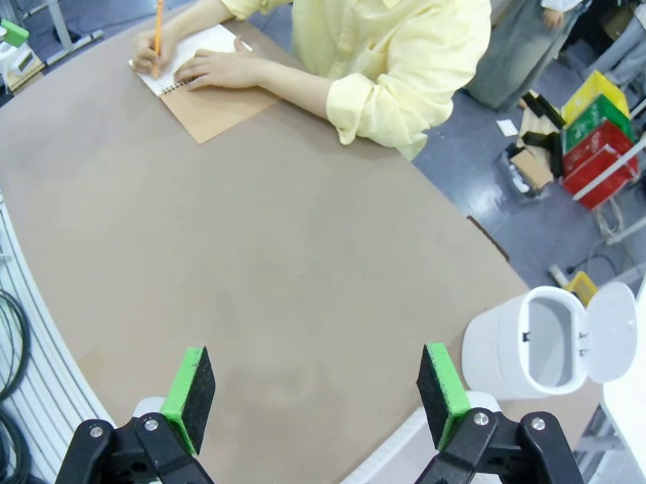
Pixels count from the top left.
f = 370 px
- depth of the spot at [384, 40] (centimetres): 58.1
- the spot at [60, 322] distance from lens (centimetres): 41.3
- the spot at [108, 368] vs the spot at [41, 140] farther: spot at [41, 140]
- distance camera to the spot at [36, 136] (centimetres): 51.5
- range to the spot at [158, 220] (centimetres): 49.5
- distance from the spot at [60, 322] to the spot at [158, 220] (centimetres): 20.5
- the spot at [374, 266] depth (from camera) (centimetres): 52.3
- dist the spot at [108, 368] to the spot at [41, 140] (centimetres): 42.9
